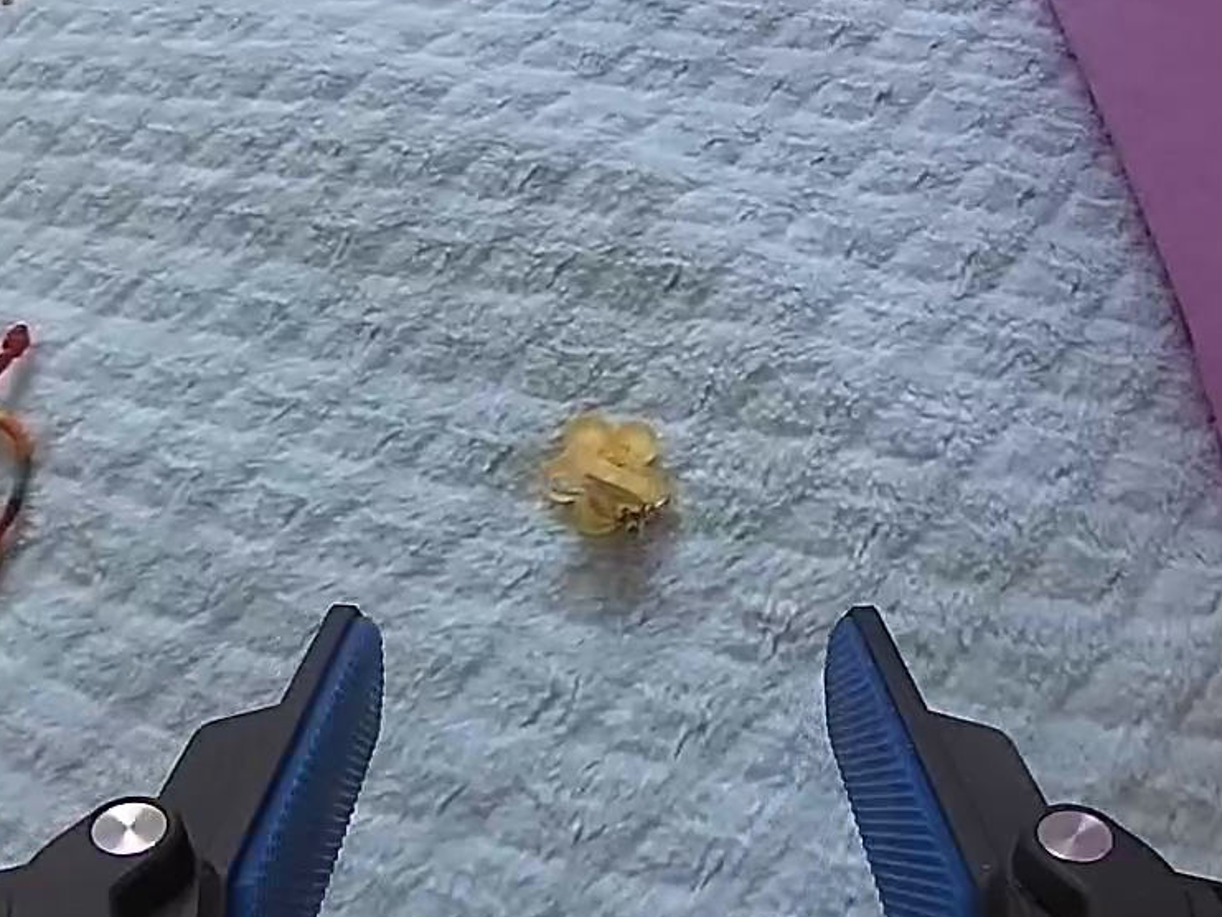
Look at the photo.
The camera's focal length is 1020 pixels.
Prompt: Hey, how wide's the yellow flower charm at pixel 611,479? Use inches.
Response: Approximately 0.8 inches

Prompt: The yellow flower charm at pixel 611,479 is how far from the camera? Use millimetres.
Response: Approximately 166 millimetres

